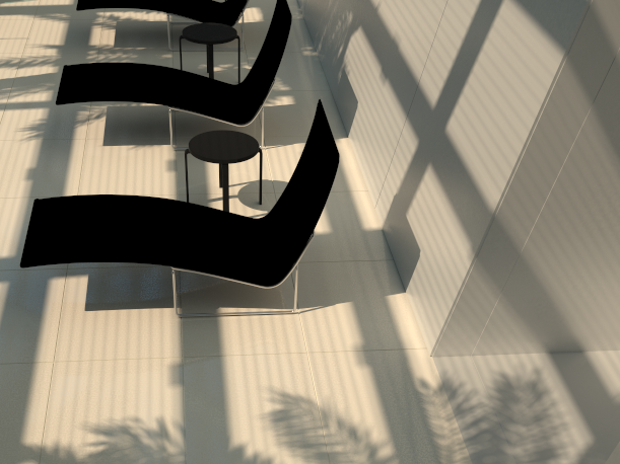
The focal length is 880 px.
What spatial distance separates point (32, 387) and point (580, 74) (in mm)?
3600

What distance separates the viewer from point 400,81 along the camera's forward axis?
759cm

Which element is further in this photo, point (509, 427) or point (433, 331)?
point (433, 331)

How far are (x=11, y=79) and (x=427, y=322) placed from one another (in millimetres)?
5801

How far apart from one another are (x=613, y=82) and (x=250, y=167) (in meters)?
3.78

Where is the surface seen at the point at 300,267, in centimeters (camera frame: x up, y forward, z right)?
(-27, 674, -7)

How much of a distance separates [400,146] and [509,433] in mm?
2794

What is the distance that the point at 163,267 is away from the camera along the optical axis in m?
6.65

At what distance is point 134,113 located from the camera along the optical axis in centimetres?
909

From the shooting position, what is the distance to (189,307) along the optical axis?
6215 mm

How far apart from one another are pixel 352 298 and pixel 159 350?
58.0 inches

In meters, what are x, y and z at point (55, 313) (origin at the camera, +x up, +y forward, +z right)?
(-0.55, 6.07, -1.75)

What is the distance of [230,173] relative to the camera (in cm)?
806

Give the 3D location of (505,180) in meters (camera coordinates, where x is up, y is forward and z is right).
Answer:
(0.27, 5.31, 1.12)

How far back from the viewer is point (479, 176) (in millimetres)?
5679

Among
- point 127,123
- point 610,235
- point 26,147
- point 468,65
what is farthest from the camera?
point 127,123

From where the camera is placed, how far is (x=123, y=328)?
234 inches

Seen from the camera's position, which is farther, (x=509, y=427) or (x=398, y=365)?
(x=398, y=365)

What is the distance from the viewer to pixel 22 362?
558 cm

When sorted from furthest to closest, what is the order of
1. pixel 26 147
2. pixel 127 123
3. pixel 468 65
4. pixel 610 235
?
pixel 127 123
pixel 26 147
pixel 468 65
pixel 610 235

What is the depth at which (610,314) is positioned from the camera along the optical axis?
5854 mm

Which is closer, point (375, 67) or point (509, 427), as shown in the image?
point (509, 427)

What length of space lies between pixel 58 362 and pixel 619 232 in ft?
11.7
